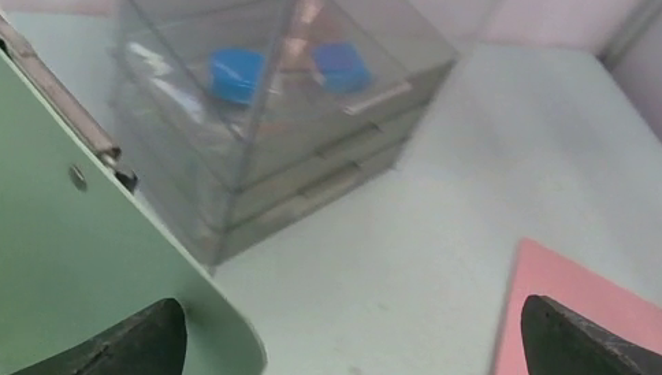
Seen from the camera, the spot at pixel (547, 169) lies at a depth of 0.720 metres.
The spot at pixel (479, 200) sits 0.646 metres from the camera.
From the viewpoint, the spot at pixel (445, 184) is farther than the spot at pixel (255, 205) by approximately 0.194 metres.
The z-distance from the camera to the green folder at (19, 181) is 0.210 metres.
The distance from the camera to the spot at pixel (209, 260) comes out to 0.473 metres.
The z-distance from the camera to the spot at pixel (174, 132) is 0.434 metres.
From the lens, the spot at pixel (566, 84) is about 0.862 metres away.
